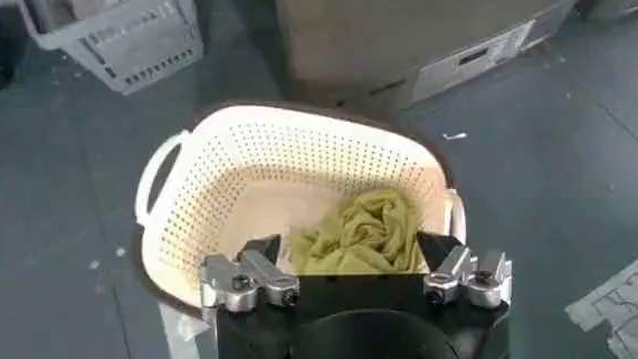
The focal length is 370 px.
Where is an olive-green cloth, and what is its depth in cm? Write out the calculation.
Pixel: (362, 242)
Endpoints: (288, 234), (416, 230)
Apparent span = sqrt((416 - 288)^2 + (234 - 230)^2) = 128 px
Actual span ≈ 21.0 cm
Distance = focal length * actual span / apparent span = 370 * 21.0 / 128 = 60.7 cm
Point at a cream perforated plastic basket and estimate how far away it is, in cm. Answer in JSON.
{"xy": [270, 162], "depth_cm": 63.2}
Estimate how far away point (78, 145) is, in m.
0.71
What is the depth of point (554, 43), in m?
0.84
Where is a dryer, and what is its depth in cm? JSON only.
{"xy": [405, 18], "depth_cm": 55.3}
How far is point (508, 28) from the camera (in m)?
0.71
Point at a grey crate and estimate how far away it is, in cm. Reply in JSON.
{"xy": [133, 44], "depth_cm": 65.8}
